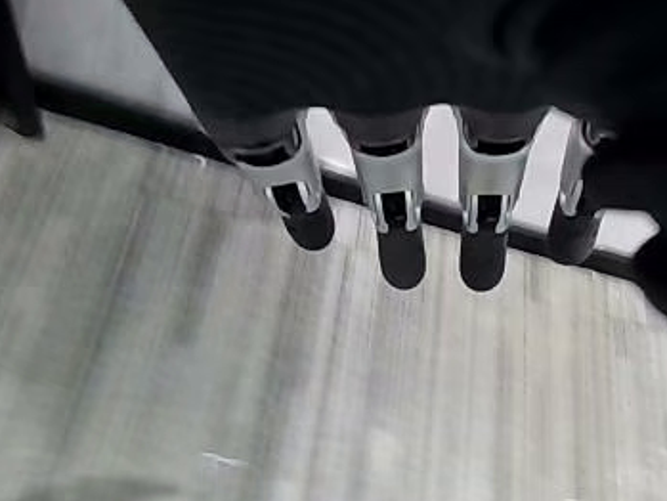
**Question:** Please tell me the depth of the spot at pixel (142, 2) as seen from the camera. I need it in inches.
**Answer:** approx. 3.1 inches

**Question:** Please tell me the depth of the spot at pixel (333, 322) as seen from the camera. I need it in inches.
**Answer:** approx. 28.0 inches

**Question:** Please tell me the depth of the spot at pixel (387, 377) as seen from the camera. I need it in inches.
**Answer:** approx. 27.1 inches

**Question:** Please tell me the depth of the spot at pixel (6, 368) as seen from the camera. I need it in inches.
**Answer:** approx. 24.8 inches

